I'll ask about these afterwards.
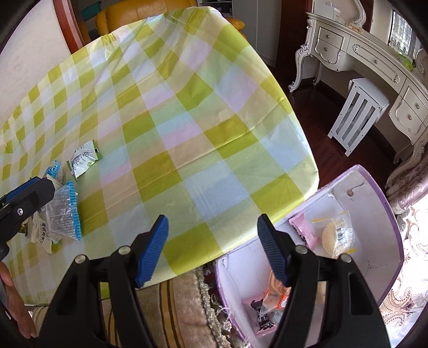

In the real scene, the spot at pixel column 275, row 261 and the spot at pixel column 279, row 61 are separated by 172.1 cm, point to point.
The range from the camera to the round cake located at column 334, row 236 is 22.7 cm.
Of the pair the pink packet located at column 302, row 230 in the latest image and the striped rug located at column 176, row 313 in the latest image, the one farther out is the pink packet.
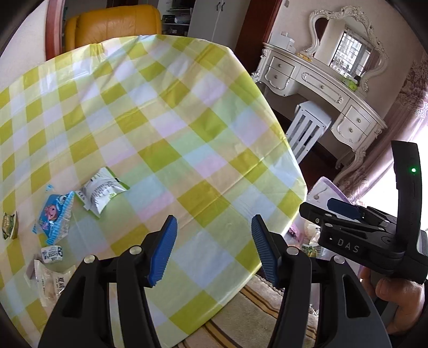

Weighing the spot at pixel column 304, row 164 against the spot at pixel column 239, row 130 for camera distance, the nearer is the spot at pixel column 239, row 130.
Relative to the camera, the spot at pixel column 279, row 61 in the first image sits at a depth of 120.4 cm.
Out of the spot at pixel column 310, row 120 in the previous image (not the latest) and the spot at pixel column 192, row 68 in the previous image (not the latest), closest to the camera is the spot at pixel column 192, row 68 in the previous image (not the latest).
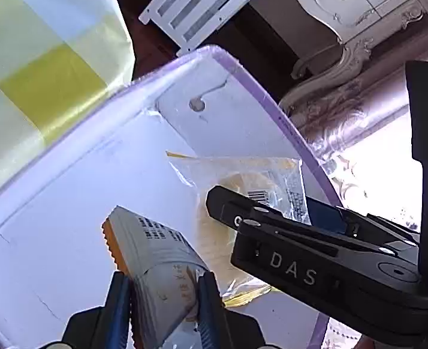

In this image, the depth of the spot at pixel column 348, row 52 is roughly 118.6 cm.
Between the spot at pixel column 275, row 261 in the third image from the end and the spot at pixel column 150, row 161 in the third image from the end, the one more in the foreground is the spot at pixel column 275, row 261 in the third image from the end.
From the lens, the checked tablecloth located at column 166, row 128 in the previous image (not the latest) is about 29.6 cm away.
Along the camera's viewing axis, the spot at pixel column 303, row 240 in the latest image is 13.7 cm out.
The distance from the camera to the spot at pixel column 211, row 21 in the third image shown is 113.0 cm.
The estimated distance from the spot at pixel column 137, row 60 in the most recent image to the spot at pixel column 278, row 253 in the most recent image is 109.8 cm.
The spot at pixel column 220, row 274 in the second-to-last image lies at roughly 17.6 cm from the camera.
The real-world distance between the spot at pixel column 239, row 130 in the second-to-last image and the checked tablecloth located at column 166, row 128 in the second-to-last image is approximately 14.1 cm.
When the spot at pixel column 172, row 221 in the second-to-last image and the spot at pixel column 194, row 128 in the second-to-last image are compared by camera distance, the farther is the spot at pixel column 194, row 128 in the second-to-last image.
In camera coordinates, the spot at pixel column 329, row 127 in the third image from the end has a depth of 102.1 cm.
